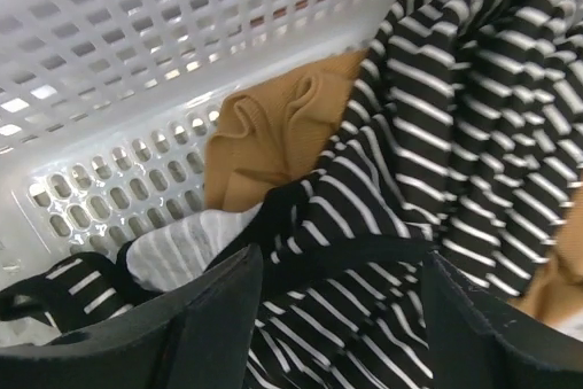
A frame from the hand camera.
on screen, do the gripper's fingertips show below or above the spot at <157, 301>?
Above.
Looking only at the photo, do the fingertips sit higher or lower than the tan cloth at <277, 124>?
Lower.
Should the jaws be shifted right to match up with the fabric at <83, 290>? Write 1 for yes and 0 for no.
0
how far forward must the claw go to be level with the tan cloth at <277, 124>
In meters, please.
Approximately 0.077 meters.
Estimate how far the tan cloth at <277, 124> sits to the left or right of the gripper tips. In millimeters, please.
Left: 32 millimeters.
